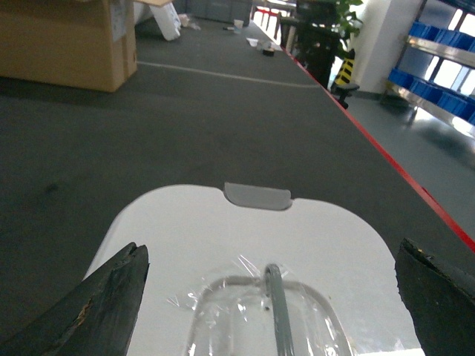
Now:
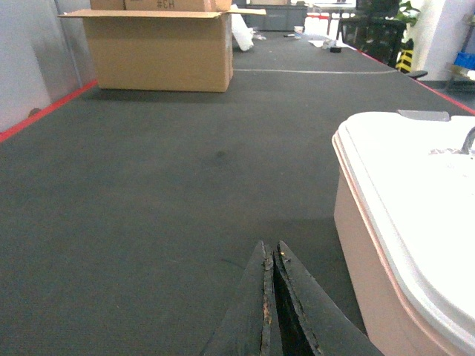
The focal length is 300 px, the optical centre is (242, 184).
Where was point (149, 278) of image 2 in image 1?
out of view
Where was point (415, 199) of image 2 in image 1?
out of view
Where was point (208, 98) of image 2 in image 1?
[85, 98]
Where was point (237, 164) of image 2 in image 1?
[65, 206]
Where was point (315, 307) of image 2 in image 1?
on the gripper
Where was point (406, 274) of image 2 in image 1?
out of view
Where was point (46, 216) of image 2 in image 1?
out of view
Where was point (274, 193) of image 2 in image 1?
[91, 261]
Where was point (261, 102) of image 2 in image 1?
[150, 111]
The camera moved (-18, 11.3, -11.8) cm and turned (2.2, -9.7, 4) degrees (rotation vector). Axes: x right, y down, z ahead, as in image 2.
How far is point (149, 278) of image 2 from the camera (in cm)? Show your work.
Same point in image 1: out of view, so can't triangulate
Estimated depth ≈ 37.3 cm
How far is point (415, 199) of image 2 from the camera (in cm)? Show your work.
Same point in image 1: out of view, so can't triangulate
Estimated depth ≈ 24.0 cm
